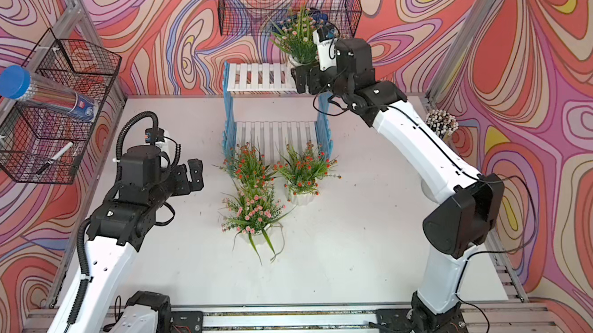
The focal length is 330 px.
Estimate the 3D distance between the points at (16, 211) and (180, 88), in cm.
65.1
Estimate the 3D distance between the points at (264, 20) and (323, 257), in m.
0.725
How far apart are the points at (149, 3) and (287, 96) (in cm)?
57.7
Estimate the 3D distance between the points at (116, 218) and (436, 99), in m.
1.199
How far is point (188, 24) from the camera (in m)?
1.044
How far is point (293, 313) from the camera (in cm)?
77.9
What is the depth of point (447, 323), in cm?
69.0
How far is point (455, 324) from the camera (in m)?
0.747
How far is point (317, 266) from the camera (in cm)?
84.6
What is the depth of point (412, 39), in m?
1.092
